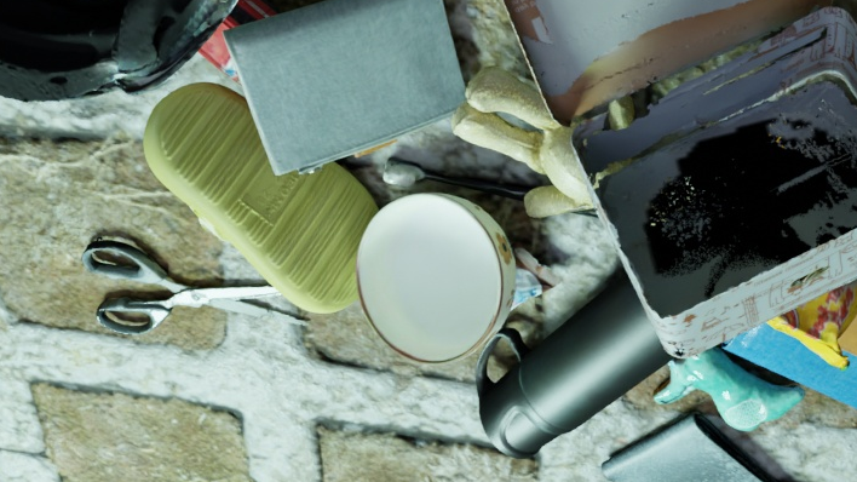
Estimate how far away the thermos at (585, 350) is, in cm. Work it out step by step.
Opposite edges: (480, 420), (653, 326)
Actual span parallel to the image plane ≈ 13.6 cm
Apparent span = √((653 − 480)² + (420 − 326)²) = 197 px
Focal length ≈ 1110 px
Distance from the camera = focal length × actual span / apparent span = 1110 × 13.6 / 197 = 76.6 cm
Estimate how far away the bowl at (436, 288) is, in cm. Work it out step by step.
Opposite edges: (435, 193), (435, 363)
Actual span parallel to the image plane ≈ 11.5 cm
Apparent span = 363 − 193 = 170 px
Distance from the camera = focal length × actual span / apparent span = 1110 × 11.5 / 170 = 75.1 cm
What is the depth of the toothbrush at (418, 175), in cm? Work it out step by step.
Opposite edges: (380, 171), (596, 216)
Actual span parallel to the image plane ≈ 14.9 cm
Apparent span = √((596 − 380)² + (216 − 171)²) = 221 px
Distance from the camera = focal length × actual span / apparent span = 1110 × 14.9 / 221 = 74.8 cm
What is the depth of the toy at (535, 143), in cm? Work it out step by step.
Opposite edges: (469, 81), (589, 210)
Actual span parallel to the image plane ≈ 11.1 cm
Apparent span = √((589 − 469)² + (210 − 81)²) = 176 px
Distance from the camera = focal length × actual span / apparent span = 1110 × 11.1 / 176 = 70.0 cm
